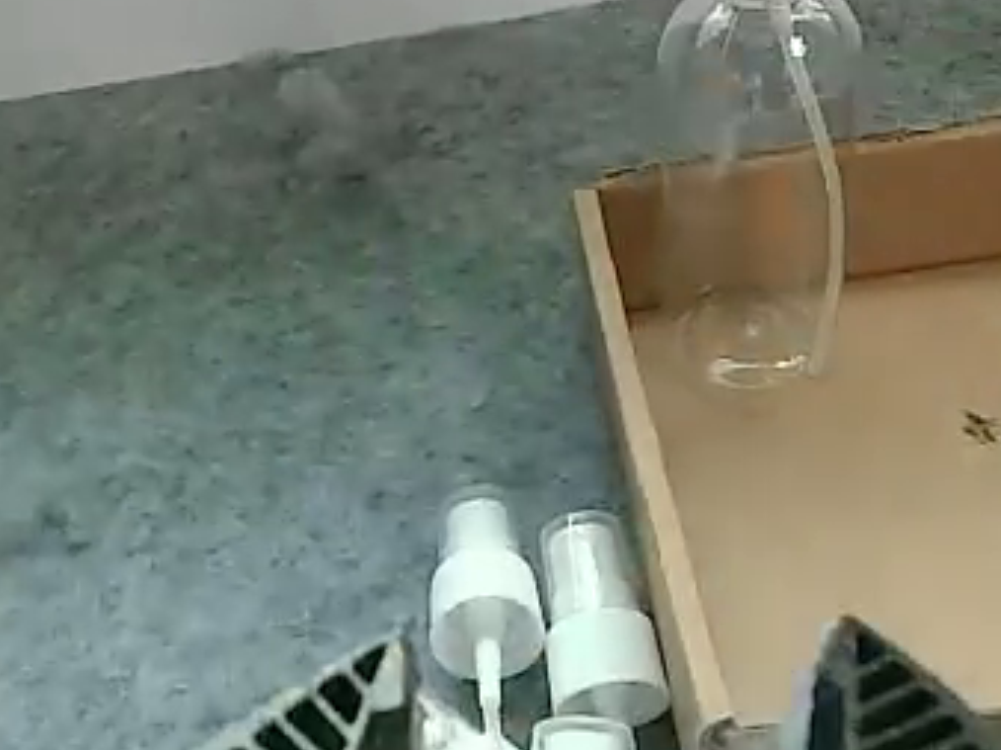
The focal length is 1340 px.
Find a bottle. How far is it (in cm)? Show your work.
Pixel: (759, 57)
Edges: (658, 75), (857, 75)
Size in pixels = 857 - 658 = 199 px
Actual size ≈ 4.1 cm
Depth = focal length × actual size / size in pixels = 1340 × 4.1 / 199 = 27.6 cm
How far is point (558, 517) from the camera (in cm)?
30.0
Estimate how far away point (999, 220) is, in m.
0.330
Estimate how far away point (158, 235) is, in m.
0.386
